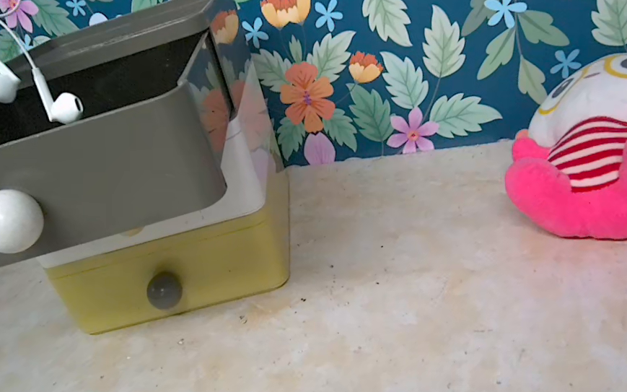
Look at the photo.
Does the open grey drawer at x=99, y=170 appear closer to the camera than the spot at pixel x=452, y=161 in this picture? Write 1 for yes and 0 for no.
1
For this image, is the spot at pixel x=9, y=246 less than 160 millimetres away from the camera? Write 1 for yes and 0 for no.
0
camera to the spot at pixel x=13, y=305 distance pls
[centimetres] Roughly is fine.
Roughly 51 centimetres from the viewpoint.
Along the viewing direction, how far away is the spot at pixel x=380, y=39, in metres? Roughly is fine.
I'd say 0.56 metres.
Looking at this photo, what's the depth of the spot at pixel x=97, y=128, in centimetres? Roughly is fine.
23 centimetres.
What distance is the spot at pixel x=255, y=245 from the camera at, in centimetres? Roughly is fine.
I'd say 39 centimetres.
